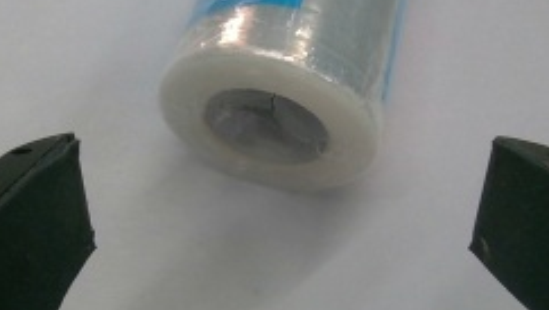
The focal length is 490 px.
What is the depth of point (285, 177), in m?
0.151
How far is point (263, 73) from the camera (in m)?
0.109
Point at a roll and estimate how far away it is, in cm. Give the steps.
Pixel: (272, 107)
Endpoints: (185, 36), (388, 70)
Span in the image = √((388 - 185)² + (70 - 36)²) = 206 px
True span ≈ 5.1 cm
Distance = focal length · true span / span in the image = 490 · 5.1 / 206 = 12.1 cm
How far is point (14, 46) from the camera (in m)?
0.168
